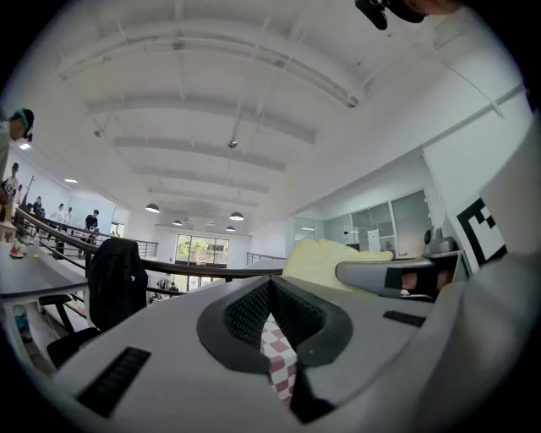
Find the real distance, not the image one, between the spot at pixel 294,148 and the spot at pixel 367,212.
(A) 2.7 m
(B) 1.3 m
A

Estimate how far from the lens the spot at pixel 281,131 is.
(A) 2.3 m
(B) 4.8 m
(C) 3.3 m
A

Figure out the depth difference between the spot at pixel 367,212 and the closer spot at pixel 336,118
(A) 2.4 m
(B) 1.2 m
B

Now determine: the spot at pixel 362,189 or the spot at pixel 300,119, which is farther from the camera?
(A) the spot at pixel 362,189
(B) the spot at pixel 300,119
A

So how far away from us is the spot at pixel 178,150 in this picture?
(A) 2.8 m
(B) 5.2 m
A

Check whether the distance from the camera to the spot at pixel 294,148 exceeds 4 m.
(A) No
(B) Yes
A

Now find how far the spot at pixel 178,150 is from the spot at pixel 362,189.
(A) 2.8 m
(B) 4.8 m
B

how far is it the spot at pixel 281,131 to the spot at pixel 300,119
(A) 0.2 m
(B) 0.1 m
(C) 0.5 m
C

